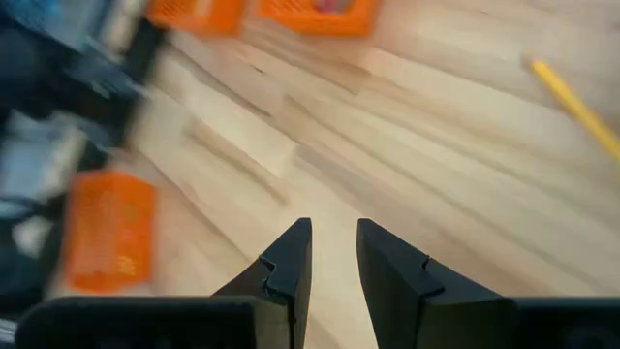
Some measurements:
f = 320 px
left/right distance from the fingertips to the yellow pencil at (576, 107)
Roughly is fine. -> 7 in to the right
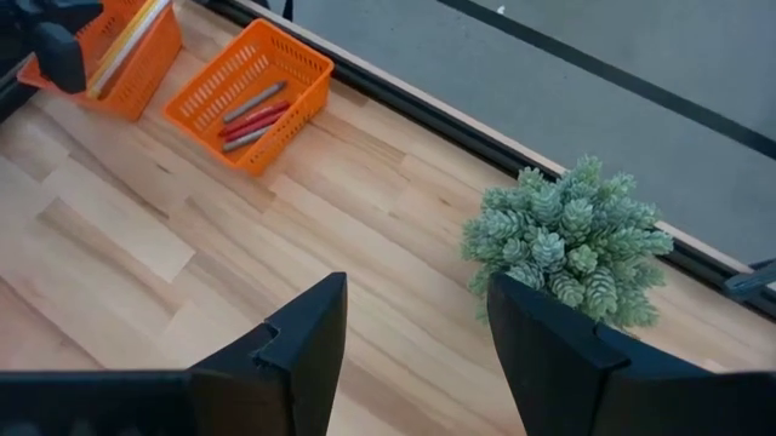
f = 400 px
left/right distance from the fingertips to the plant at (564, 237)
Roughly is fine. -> 4 in to the right
